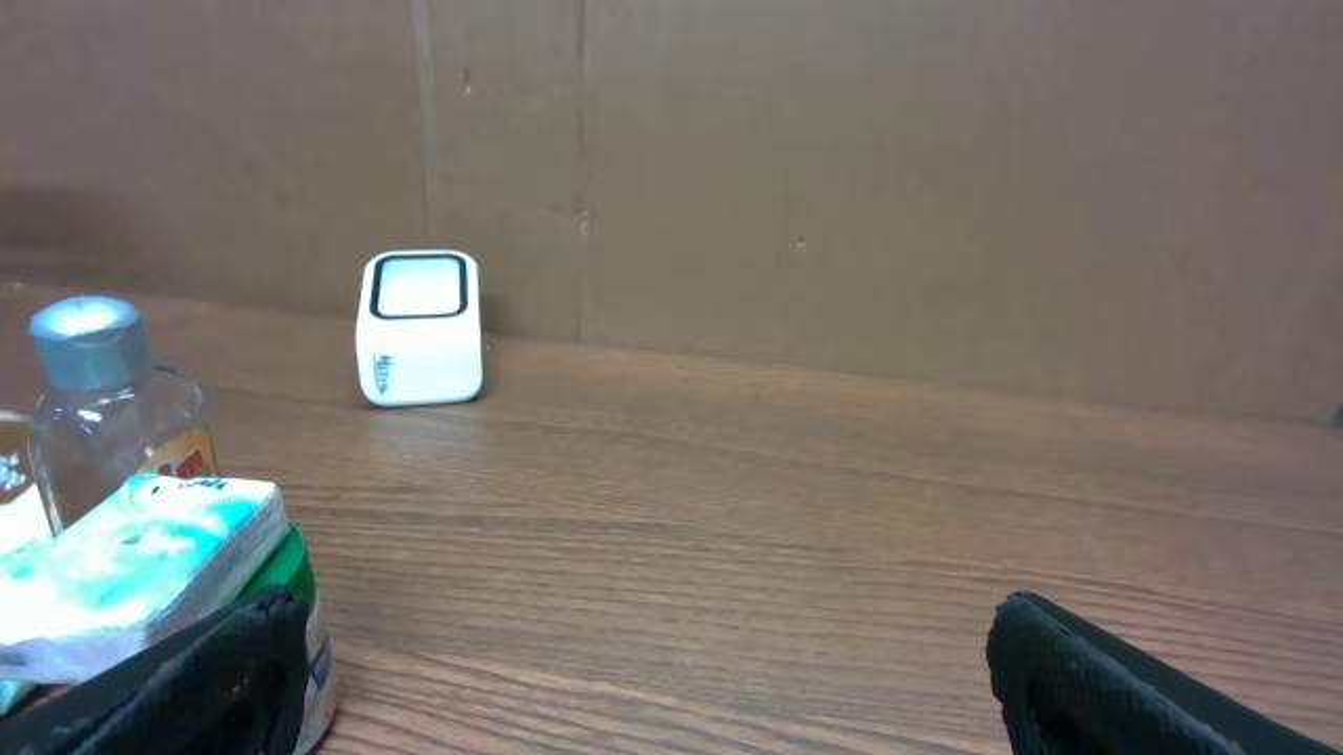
width of the white barcode scanner at (416, 328):
0.088 meters
